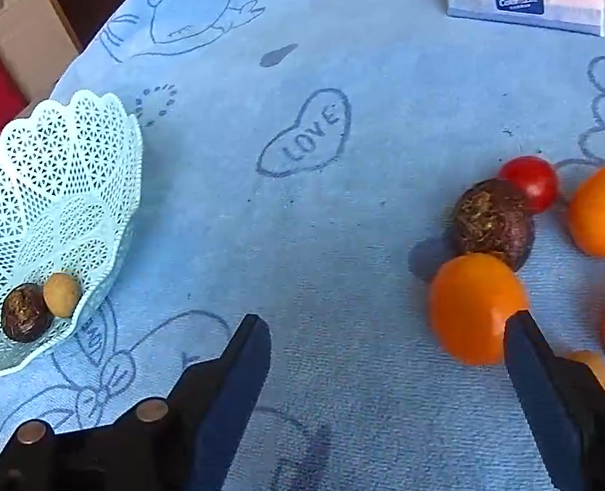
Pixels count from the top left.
From the lens, the spot at column 405, row 91 is about twenty-seven centimetres away.
The scene depth at the spot at column 418, row 76 is twenty-seven centimetres.
Measured from the camera, the spot at column 66, row 272 is twenty-nine centimetres away.
Comparing the spot at column 281, row 26 and the spot at column 440, row 218, the smaller distance from the camera belongs to the spot at column 440, row 218.
Seen from the camera, of the spot at column 350, row 318 and the spot at column 308, row 167 the further one is the spot at column 308, row 167.
